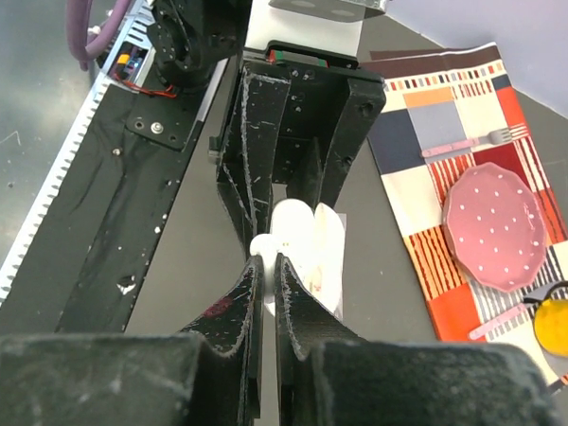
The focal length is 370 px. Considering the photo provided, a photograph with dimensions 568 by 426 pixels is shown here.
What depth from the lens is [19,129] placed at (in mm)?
385

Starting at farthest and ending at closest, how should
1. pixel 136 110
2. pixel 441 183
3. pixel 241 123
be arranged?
pixel 441 183 > pixel 136 110 > pixel 241 123

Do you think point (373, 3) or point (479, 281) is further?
point (479, 281)

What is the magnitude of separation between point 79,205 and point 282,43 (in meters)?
0.309

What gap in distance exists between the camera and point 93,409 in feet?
0.099

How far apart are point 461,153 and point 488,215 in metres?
0.105

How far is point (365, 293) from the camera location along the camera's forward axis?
0.488 meters

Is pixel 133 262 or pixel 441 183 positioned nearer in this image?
pixel 133 262

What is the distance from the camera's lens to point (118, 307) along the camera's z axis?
386 mm

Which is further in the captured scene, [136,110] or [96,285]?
[136,110]

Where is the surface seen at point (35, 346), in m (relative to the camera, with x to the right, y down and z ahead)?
(-0.023, 0.012, 0.033)

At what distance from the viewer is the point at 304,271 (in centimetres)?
19.0

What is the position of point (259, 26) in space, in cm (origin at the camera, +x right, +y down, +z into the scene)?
(-1.1, -8.9, 17.6)

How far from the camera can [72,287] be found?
373 mm

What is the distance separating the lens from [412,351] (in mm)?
34

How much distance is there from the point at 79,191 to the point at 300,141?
0.932ft

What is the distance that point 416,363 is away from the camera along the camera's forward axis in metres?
0.033

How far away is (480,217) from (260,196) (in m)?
0.482

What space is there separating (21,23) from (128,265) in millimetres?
295

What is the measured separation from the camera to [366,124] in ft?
0.645

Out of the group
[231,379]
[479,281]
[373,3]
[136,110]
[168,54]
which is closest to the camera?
[231,379]

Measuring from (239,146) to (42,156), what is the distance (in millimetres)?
289

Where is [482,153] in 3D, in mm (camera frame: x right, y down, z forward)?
(325, -97, 606)
